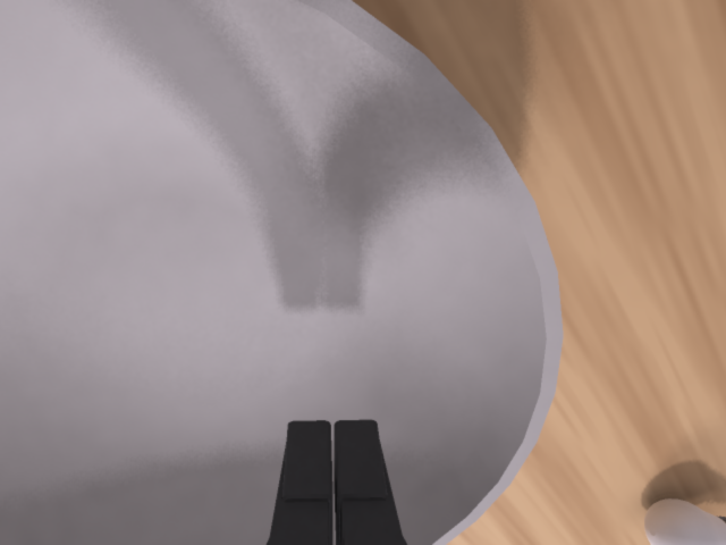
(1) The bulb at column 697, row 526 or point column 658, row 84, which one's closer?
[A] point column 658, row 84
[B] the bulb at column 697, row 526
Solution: [A] point column 658, row 84
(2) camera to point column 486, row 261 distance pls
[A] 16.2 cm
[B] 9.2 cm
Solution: [B] 9.2 cm
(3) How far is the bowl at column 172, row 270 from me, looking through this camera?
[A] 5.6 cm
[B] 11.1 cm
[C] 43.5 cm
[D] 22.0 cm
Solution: [B] 11.1 cm
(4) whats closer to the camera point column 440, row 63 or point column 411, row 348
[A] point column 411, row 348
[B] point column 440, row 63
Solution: [B] point column 440, row 63
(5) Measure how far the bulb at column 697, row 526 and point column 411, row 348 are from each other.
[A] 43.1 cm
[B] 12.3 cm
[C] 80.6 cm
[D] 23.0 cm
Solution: [B] 12.3 cm
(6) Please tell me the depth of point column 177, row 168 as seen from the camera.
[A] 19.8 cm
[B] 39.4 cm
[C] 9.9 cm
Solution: [C] 9.9 cm
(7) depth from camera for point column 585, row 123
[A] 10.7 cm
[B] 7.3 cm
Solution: [A] 10.7 cm
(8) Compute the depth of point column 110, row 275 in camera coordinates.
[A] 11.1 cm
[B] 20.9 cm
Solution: [A] 11.1 cm
